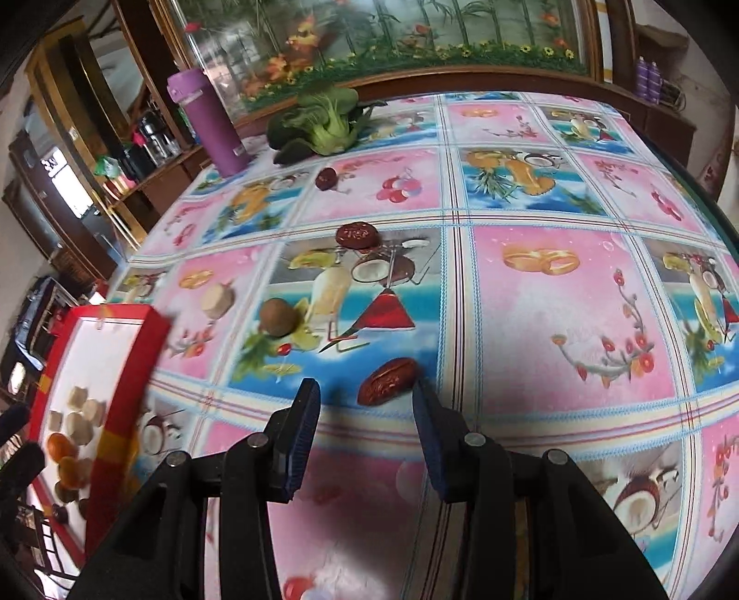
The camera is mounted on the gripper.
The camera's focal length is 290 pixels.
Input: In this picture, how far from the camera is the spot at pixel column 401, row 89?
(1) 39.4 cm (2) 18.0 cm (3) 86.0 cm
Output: (3)
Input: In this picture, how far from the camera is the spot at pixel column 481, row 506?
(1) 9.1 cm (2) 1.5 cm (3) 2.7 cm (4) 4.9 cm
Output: (4)
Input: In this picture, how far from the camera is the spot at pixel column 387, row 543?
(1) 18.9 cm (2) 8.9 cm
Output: (2)
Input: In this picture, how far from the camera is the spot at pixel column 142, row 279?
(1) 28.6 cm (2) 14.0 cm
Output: (1)
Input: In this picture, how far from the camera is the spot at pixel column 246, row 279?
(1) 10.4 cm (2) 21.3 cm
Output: (2)
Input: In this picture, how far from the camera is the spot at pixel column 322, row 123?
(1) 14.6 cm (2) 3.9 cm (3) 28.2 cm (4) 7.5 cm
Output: (3)
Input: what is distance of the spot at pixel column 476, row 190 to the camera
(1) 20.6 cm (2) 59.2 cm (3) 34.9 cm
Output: (1)
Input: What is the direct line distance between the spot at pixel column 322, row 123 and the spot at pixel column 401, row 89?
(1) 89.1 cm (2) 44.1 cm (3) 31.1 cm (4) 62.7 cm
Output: (1)
